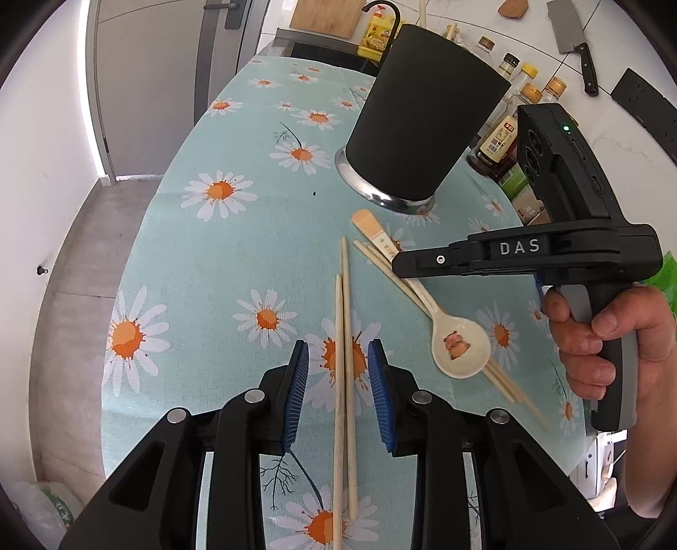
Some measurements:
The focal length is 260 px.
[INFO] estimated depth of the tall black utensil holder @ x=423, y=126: 170 mm
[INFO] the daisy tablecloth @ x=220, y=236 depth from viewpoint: 167 mm
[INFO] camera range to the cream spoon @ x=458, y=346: 167 mm
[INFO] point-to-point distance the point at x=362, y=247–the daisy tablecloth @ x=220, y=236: 106 mm
